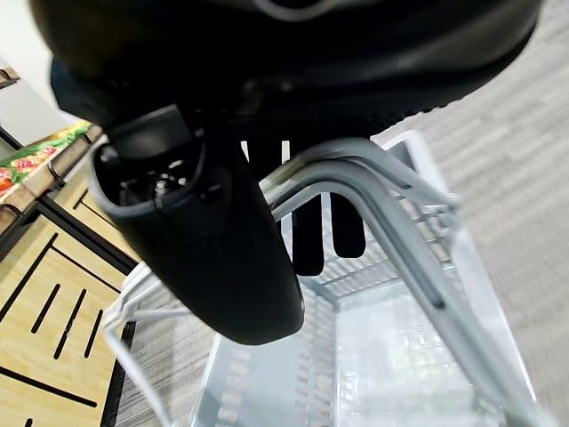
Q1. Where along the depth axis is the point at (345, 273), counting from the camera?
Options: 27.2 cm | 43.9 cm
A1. 43.9 cm

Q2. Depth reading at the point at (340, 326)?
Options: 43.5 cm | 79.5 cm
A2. 43.5 cm

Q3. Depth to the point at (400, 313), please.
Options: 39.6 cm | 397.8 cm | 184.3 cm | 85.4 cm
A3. 39.6 cm

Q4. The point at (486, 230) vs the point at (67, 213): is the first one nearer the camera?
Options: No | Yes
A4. Yes

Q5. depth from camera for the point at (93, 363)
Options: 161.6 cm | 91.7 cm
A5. 91.7 cm

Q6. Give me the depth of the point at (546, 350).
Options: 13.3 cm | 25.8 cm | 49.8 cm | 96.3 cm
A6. 49.8 cm

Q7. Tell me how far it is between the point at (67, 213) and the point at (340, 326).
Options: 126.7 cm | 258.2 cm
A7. 126.7 cm

